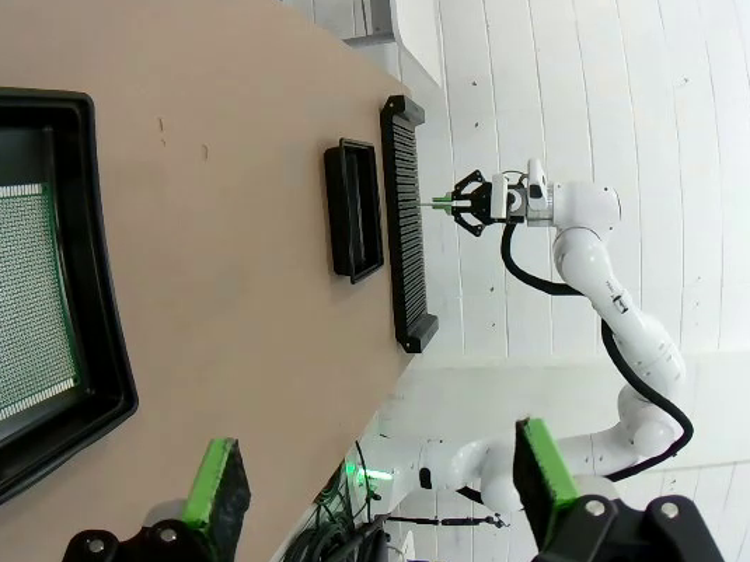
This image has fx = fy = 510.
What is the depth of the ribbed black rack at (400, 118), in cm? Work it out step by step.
Actual span ≈ 47.5 cm
Edge pixels: (400, 95), (418, 352)
Apparent span = √((418 - 400)² + (352 - 95)²) = 258 px
Distance from the camera = focal length × actual span / apparent span = 510 × 47.5 / 258 = 93.9 cm
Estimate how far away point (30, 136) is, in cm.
22.2
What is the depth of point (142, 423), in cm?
31.0
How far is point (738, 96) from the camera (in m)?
1.678
